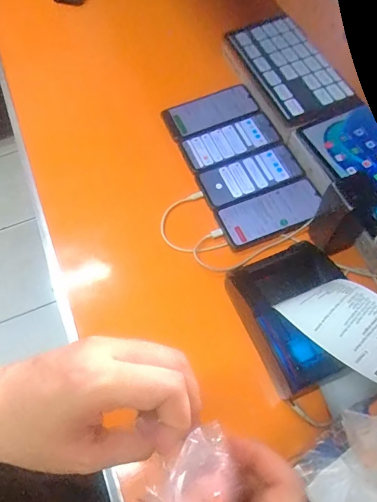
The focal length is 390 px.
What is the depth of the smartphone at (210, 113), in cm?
68.7
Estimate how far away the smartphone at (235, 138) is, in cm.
66.1
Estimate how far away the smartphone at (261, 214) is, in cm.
59.6
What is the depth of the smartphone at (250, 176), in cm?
63.2
